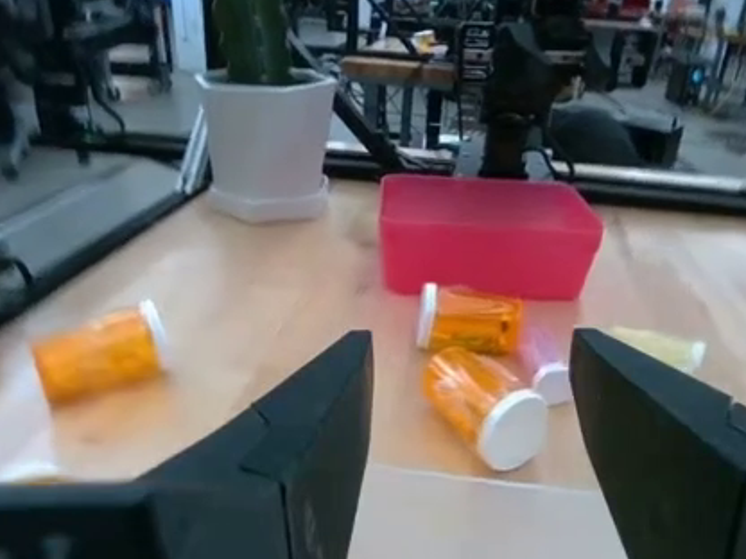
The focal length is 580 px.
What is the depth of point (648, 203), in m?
0.731
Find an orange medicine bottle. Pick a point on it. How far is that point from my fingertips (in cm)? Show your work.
Where the fingertips would meet: pixel (484, 358), depth ≈ 10.9 cm
Orange medicine bottle: pixel (492, 409), depth ≈ 29.4 cm
Ahead = object depth − fingertip depth = 29.4 − 10.9 = 18.5 cm
Right of the fingertips ≈ 2.2 cm
Down from the fingertips ≈ 5.8 cm
Total distance = √(ahead² + right² + down²) = √(18.5² + 2.2² + 5.8²) = 19.5 cm
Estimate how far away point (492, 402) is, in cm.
29.9
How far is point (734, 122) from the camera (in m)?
4.677
